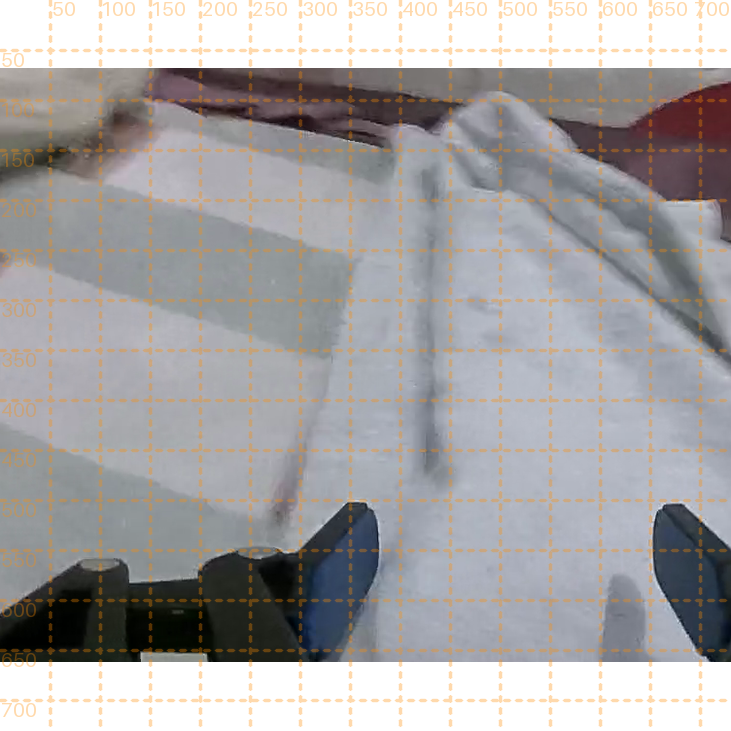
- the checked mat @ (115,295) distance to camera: 25.2 centimetres.
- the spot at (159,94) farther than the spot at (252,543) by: 18.9 centimetres.
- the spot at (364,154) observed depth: 36.4 centimetres.
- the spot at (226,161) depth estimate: 33.5 centimetres.
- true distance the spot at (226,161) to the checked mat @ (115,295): 11.2 centimetres.
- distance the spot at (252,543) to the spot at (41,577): 5.9 centimetres.
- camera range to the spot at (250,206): 30.9 centimetres.
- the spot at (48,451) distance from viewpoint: 19.8 centimetres.
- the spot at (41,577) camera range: 16.9 centimetres.
